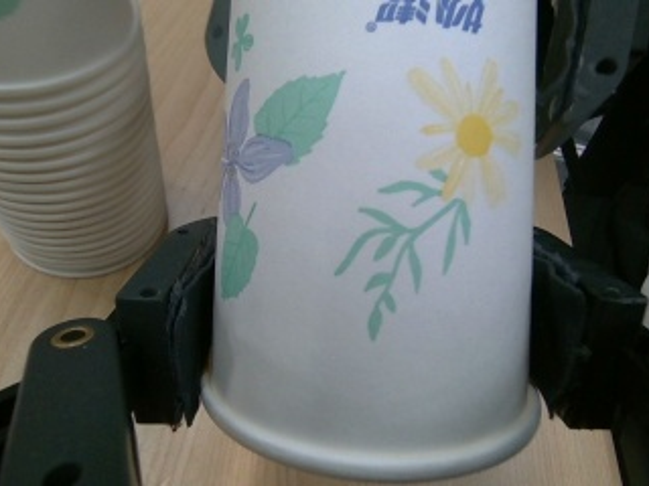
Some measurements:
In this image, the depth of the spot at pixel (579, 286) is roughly 7 centimeters.
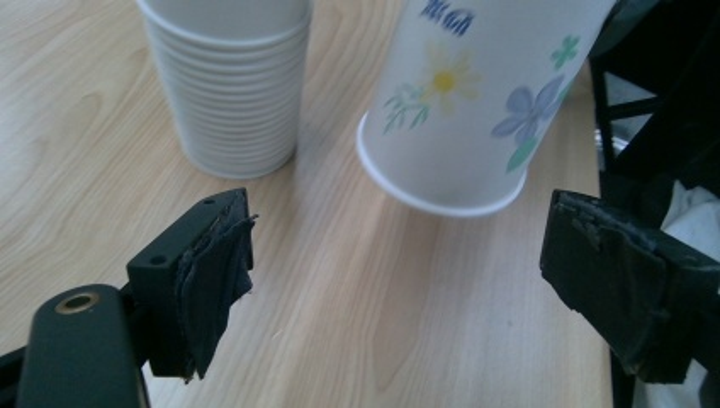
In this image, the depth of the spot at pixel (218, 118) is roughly 18 centimeters.
